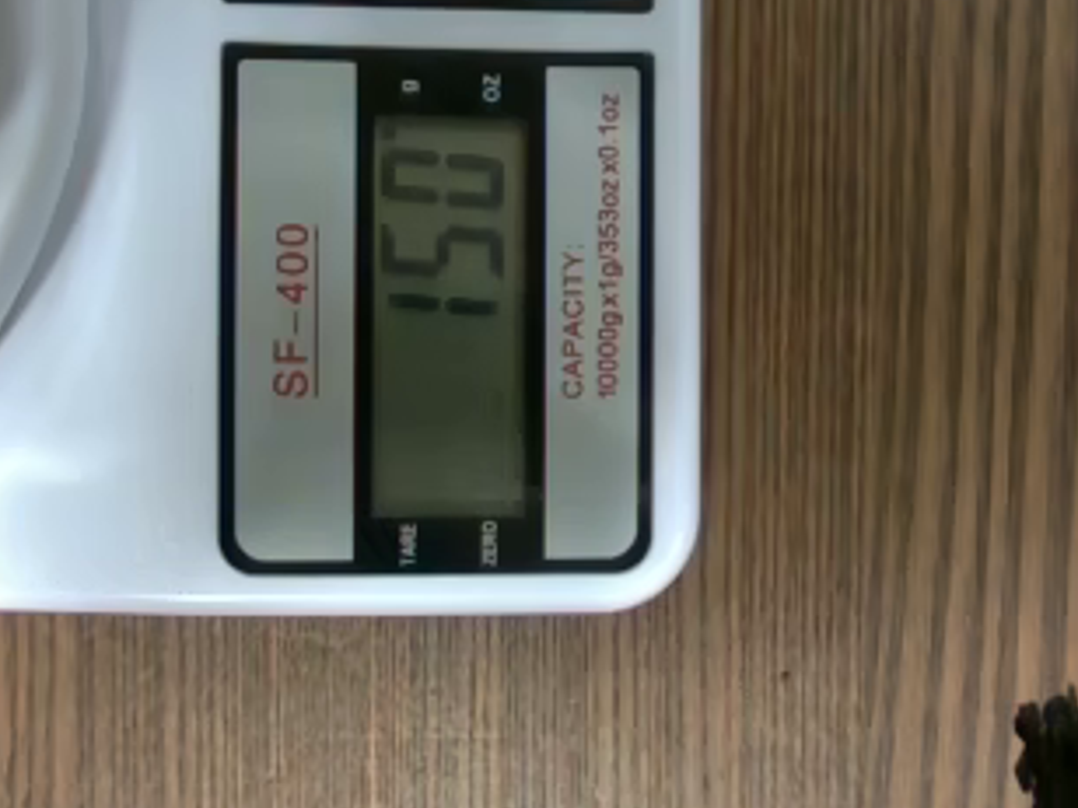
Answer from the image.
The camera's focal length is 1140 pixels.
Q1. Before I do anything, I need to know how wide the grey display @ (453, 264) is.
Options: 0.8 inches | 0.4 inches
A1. 0.8 inches

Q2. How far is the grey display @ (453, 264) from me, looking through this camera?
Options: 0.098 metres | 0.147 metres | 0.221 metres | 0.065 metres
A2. 0.147 metres

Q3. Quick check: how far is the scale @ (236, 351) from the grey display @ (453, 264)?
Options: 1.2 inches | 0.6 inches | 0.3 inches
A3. 1.2 inches

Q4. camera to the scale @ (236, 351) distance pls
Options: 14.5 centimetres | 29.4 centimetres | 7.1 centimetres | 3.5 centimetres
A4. 14.5 centimetres

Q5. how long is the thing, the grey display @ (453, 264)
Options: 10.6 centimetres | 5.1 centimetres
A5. 5.1 centimetres

